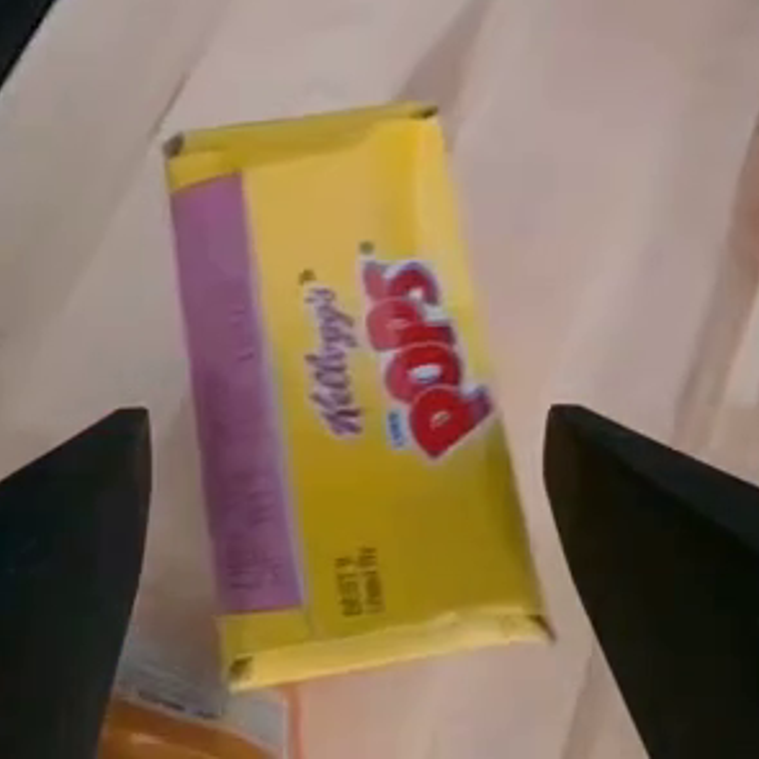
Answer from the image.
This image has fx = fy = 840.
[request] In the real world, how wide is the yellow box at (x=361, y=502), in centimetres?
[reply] 3.7cm wide.
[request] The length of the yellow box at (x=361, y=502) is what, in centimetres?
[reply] I'd say 6.8cm.
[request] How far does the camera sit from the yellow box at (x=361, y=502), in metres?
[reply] It's roughly 0.099m from the lens.
